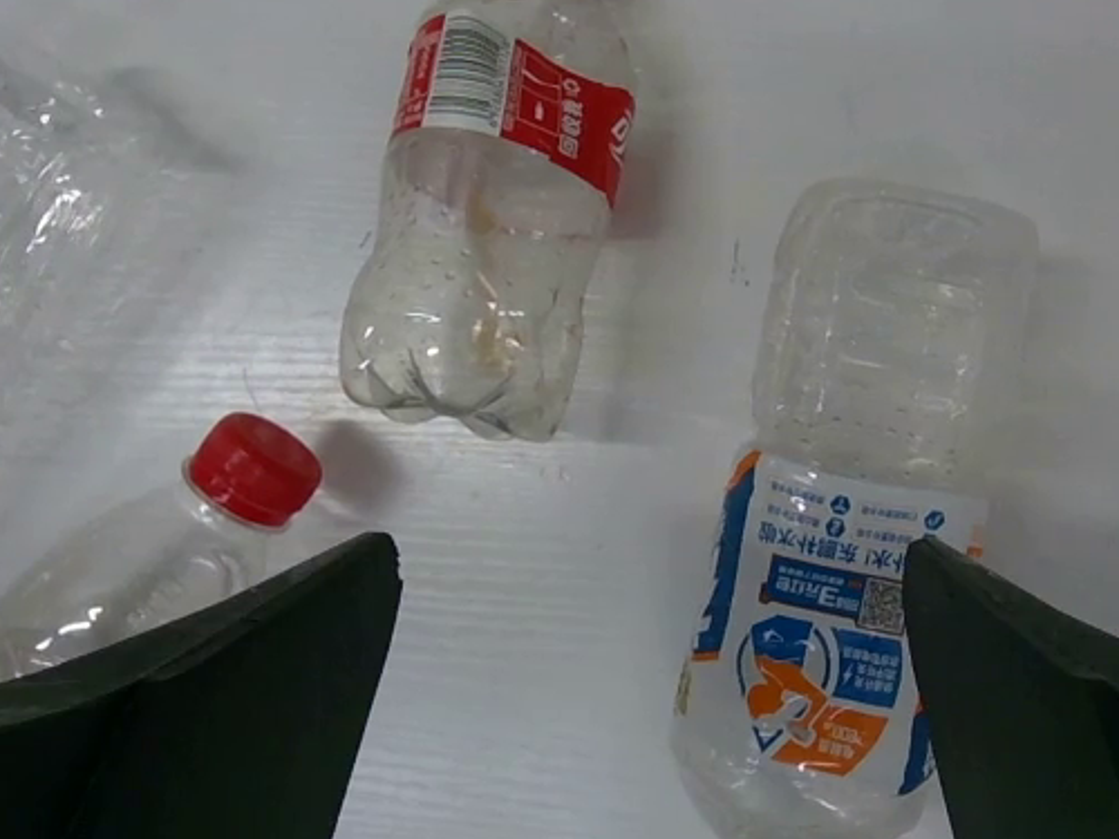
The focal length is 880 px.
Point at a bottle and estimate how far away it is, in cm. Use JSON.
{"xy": [504, 164], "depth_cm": 21.0}
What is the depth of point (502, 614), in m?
0.271
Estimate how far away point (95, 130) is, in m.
0.281
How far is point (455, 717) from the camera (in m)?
0.273
